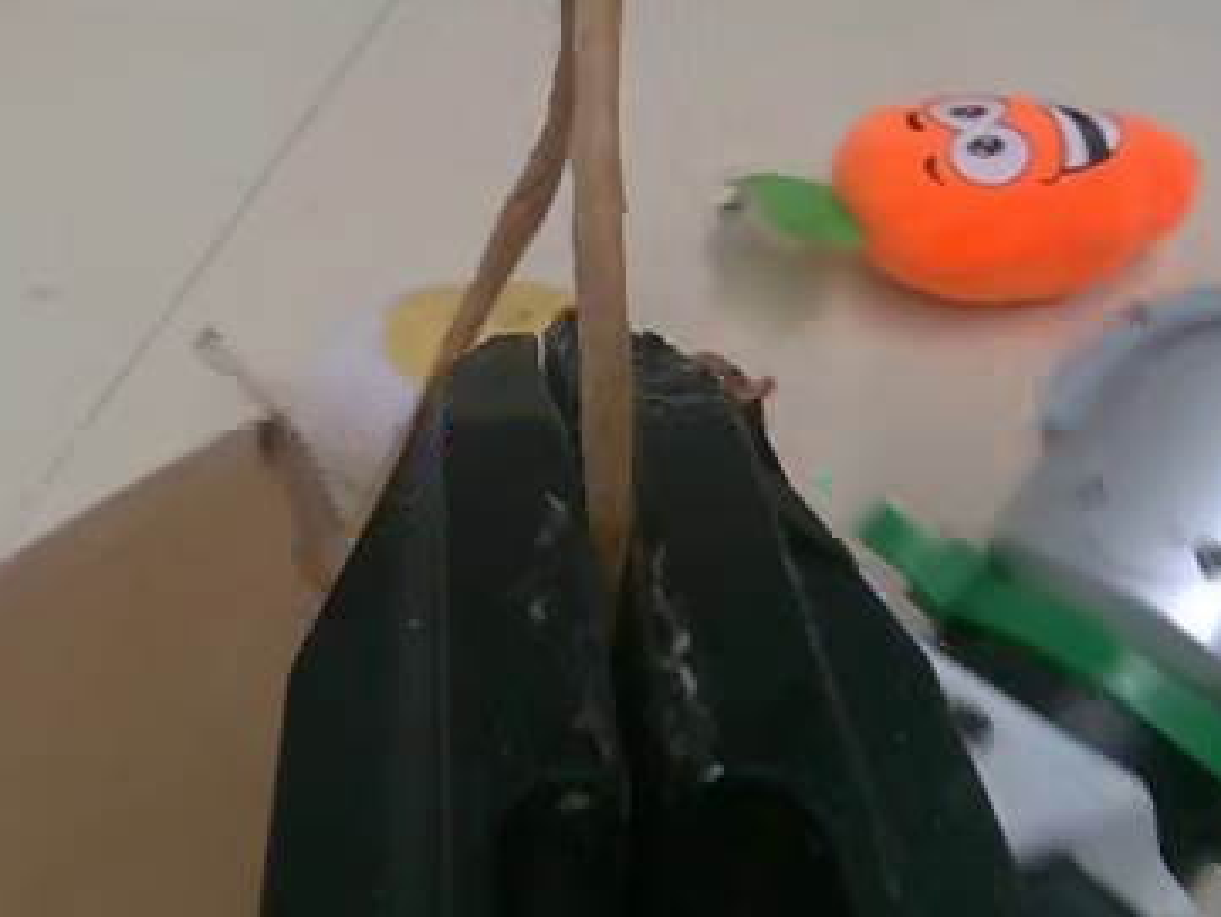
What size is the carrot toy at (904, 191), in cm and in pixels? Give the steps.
Actual size ≈ 11.0 cm
Endpoints: (751, 176), (1182, 219)
Size in the image = √((1182 - 751)² + (219 - 176)²) = 433 px
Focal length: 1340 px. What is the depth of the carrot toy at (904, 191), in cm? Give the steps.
Depth = focal length · actual size / size in the image = 1340 · 11.0 / 433 = 34.0 cm
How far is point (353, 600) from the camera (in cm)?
6.8
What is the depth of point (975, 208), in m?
0.338
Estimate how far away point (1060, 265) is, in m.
0.340
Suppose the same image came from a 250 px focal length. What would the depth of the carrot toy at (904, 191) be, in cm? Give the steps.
Depth = focal length · actual size / size in the image = 250 · 11.0 / 433 = 6.4 cm
